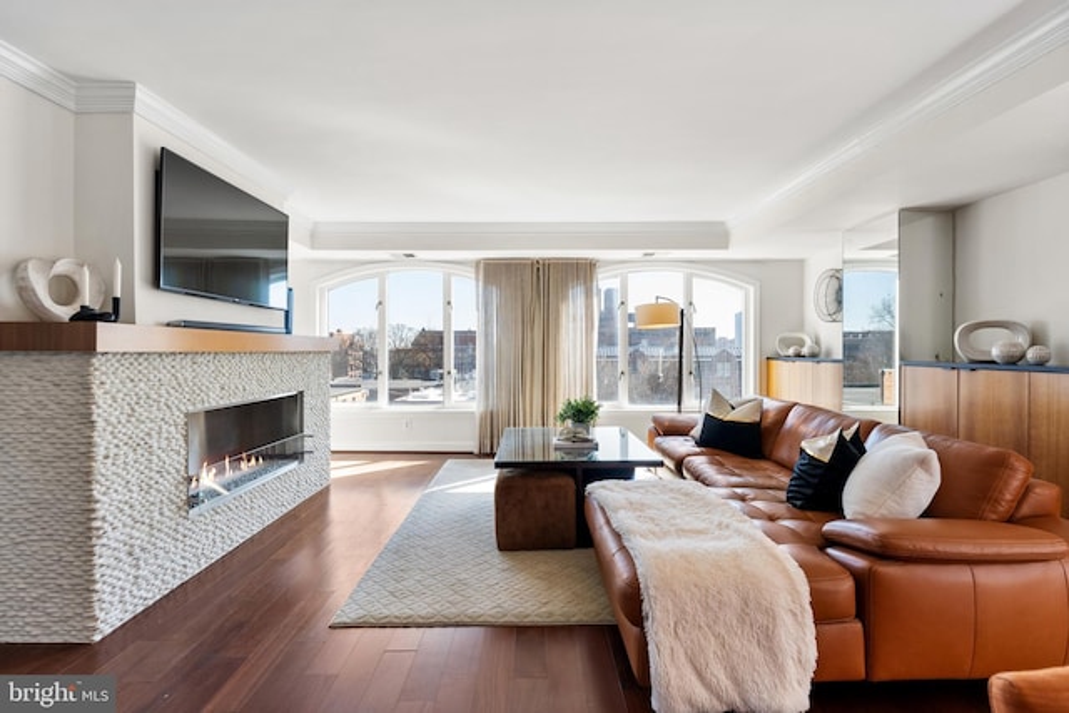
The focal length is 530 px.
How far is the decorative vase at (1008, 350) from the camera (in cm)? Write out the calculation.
Edges: (990, 351), (1025, 351)
Physical size ≈ 21.1 cm
Apparent size = 1025 − 990 = 35 px
Distance from the camera = focal length × physical size / apparent size = 530 × 21.1 / 35 = 319.5 cm
